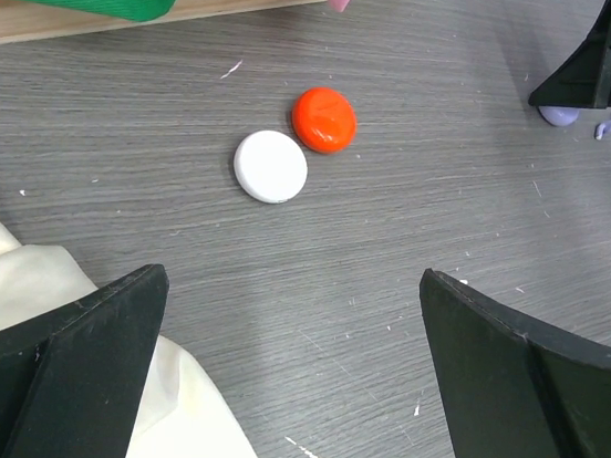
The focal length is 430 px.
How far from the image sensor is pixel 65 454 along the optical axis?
3.37 inches

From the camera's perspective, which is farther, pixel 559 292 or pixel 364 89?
pixel 559 292

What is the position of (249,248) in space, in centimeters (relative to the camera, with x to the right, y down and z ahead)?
(-3.6, 1.2, 27.5)

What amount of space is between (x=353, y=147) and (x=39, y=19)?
0.720 feet

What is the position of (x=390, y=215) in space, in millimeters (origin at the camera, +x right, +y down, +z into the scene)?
(65, -11, 333)

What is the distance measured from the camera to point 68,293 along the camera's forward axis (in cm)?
18.2

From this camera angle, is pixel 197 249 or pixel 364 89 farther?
pixel 364 89

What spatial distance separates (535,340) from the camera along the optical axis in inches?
3.38

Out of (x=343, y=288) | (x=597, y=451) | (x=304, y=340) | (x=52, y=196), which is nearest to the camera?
(x=597, y=451)

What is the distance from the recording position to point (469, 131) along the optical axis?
0.40 metres

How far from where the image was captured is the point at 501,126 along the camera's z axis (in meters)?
0.43

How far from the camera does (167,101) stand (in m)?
0.28

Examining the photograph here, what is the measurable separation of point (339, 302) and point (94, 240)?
15.6cm

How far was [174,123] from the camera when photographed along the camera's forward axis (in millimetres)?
277

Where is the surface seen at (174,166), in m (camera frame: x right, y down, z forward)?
(-0.082, -0.039, 0.269)

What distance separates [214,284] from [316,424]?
0.10 metres

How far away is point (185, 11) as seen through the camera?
0.967ft

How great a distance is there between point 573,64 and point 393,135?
207mm

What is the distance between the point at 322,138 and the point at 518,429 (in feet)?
0.80

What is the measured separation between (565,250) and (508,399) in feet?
1.26

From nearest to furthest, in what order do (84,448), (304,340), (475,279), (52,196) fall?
(84,448) → (52,196) → (304,340) → (475,279)

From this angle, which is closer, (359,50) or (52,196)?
(52,196)

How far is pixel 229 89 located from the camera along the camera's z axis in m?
0.30
